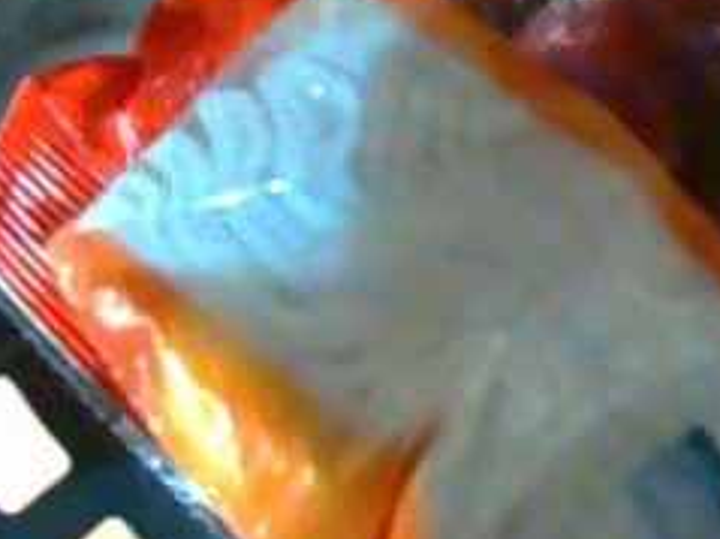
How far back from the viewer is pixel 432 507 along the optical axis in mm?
65

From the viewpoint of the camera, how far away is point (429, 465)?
0.066 metres

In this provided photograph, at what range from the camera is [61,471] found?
0.169m

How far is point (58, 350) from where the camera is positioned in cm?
16.8

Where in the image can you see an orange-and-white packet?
(513, 405)

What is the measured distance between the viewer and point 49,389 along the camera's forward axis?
172 millimetres

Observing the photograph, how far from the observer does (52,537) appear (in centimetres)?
16.5

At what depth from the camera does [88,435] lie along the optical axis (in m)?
0.173
